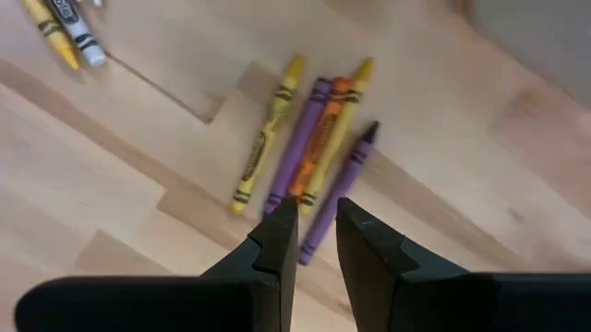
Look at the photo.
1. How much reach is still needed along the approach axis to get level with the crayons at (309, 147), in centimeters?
Still 5.8 centimeters.
